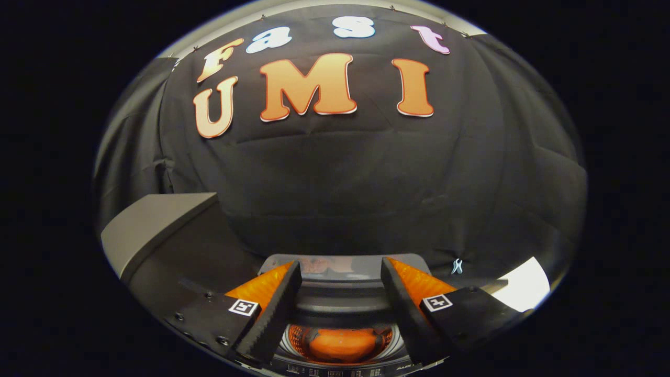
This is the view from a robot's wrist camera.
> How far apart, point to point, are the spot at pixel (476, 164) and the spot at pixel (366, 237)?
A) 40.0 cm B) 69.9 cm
B) 69.9 cm
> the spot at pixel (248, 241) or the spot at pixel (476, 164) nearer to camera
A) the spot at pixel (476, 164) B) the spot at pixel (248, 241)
A) the spot at pixel (476, 164)
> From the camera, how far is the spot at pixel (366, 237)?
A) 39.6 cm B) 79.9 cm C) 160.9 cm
B) 79.9 cm
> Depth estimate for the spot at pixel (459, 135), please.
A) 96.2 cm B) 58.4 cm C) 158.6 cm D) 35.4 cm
B) 58.4 cm
